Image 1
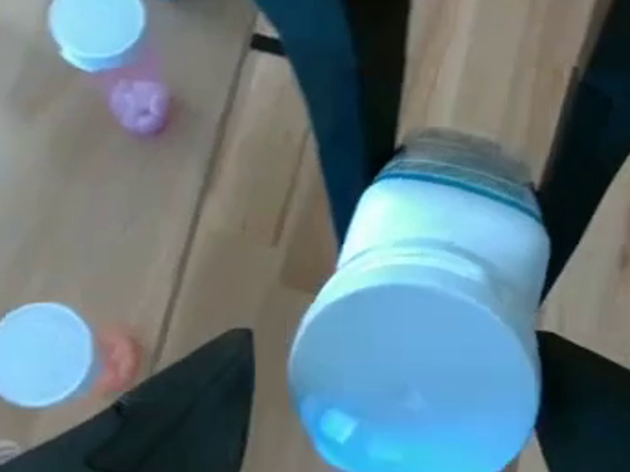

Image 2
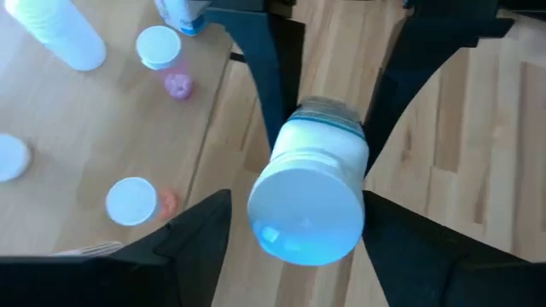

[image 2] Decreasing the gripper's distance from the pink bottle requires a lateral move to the left.
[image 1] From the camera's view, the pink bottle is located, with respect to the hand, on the left.
